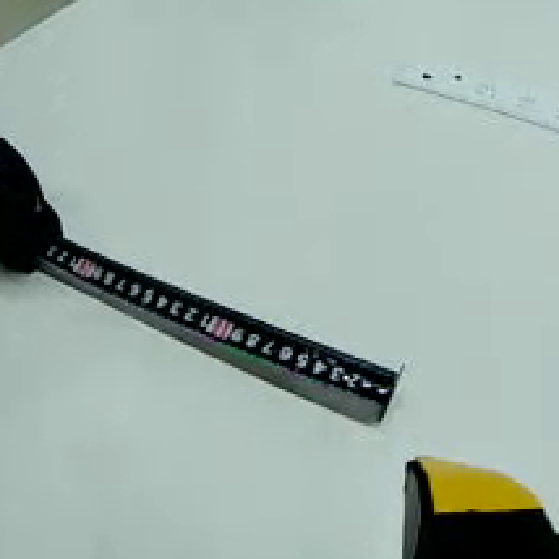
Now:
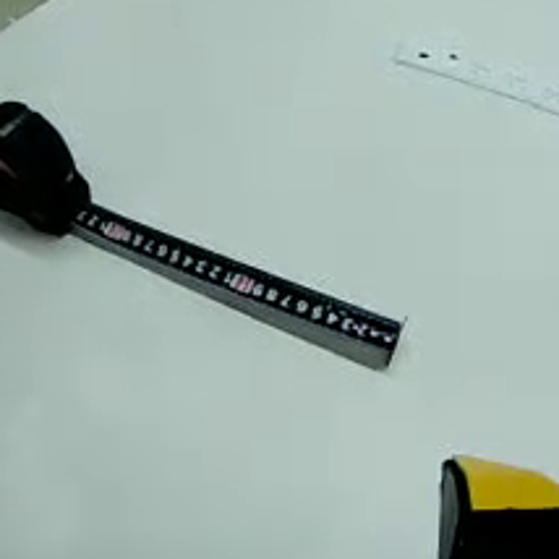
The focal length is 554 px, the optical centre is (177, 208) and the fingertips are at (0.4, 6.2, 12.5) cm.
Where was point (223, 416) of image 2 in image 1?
[195, 474]
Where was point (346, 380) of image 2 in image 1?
[334, 434]
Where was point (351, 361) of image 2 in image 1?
[339, 415]
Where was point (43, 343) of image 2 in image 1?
[5, 387]
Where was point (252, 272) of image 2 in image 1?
[230, 315]
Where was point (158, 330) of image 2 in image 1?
[131, 376]
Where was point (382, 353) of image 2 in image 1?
[374, 406]
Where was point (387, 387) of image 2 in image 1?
[379, 442]
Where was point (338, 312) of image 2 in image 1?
[326, 360]
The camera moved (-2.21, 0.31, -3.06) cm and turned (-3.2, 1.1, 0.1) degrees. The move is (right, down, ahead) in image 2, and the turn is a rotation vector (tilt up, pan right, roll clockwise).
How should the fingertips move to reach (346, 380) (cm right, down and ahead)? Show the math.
Same point in image 1: (334, 434)
Lens distortion: large, but it has little effect on this depth
With the camera's turn undone = (334, 434) rotated by (3.2, -1.1, -0.1) degrees = (320, 397)
Parallax in x = 320 − 346 = -26 px
Pixels from centre = 320 − 177 = 143 px
Depth = (focal length × move right − pixels from centre × move ahead) ÷ parallax = (554 × (-2.21) − 143 × (-3.06)) ÷ (-26) = (-1224.34 − (-437.58)) ÷ (-26) = -786.76 ÷ (-26) = 30.3 cm
Right of the camera ≈ 9.9 cm
Down from the camera ≈ 10.1 cm
Offset = (right, down, depth) − fingertips = (9.9, 10.1, 30.3) − (0.4, 6.2, 12.5) = (9.5, 3.9, 17.8) cm
Would the fingertips close on that exact spot? no
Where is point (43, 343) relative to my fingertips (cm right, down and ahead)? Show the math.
Same point in image 1: (5, 387)
Lens distortion: too large to triangulate
Depth ≈ 33.5 cm
Right of the camera ≈ -8.5 cm
Down from the camera ≈ 8.5 cm
Offset = (right, down, depth) − fingertips = (-8.5, 8.5, 33.5) − (0.4, 6.2, 12.5) = (-8.9, 2.3, 21.0) cm
Would the fingertips close on that exact spot? no
